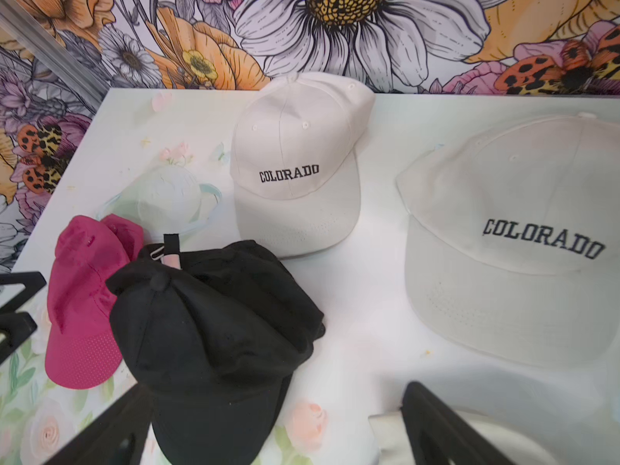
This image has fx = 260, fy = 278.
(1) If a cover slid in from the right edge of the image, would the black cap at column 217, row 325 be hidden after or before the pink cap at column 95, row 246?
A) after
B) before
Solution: B)
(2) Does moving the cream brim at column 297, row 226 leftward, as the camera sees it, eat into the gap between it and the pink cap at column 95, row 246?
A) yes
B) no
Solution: A)
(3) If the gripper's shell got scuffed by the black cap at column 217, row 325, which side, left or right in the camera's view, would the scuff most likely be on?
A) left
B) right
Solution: A)
